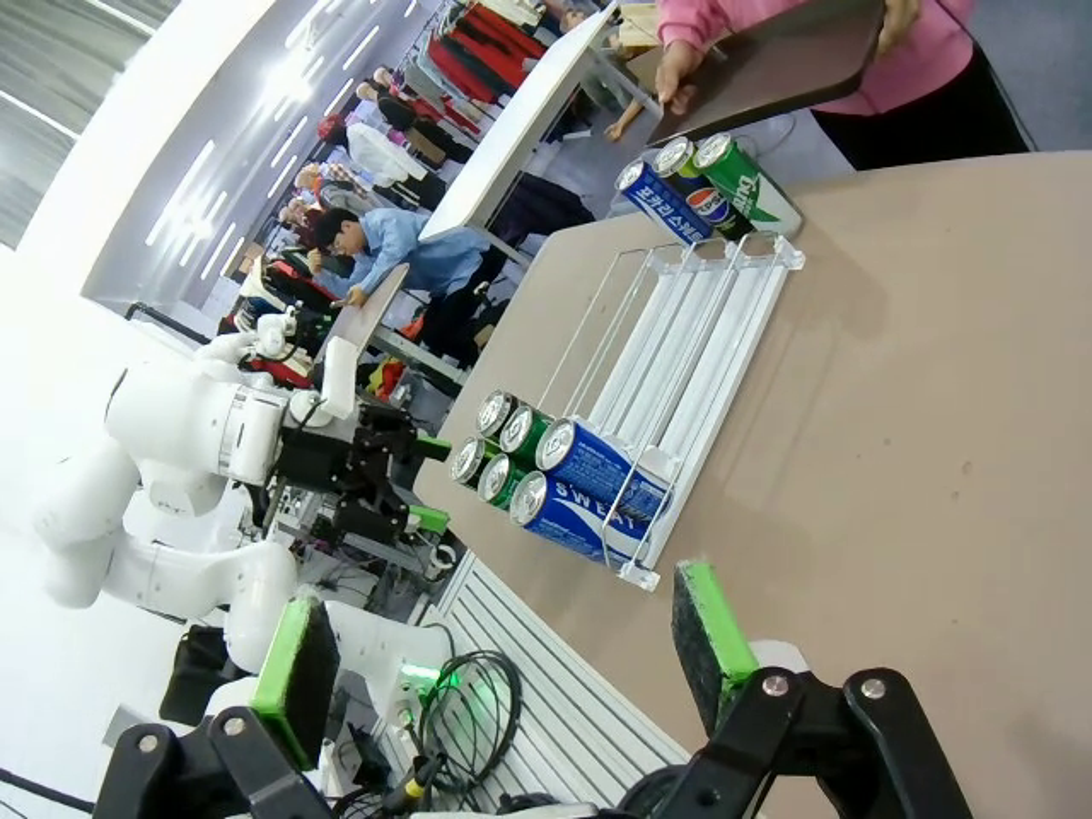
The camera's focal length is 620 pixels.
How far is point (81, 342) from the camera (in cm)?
318.1
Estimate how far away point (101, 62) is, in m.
2.912
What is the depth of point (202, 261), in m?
4.936
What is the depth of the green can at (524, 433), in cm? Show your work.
Physical span ≈ 5.3 cm
Edge pixels: (513, 458), (535, 410)
Span in the image = √((535 − 513)² + (458 − 410)²) = 53 px
Distance from the camera = focal length × physical span ÷ span in the image = 620 × 5.3 ÷ 53 = 62.0 cm
